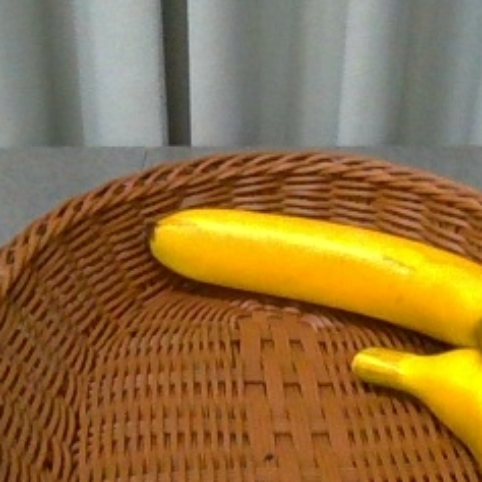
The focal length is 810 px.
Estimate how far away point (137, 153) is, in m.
0.629
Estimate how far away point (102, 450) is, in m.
0.316
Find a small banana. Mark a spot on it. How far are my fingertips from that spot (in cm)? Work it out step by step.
Where the fingertips would meet: pixel (257, 466), depth ≈ 10.0 cm
Small banana: pixel (407, 283), depth ≈ 35.3 cm
Ahead = object depth − fingertip depth = 35.3 − 10.0 = 25.3 cm
Right of the fingertips ≈ 8.5 cm
Down from the fingertips ≈ -2.3 cm
Distance = √(ahead² + right² + down²) = √(25.3² + 8.5² + (-2.3)²) = 26.8 cm
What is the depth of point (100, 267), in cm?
39.0
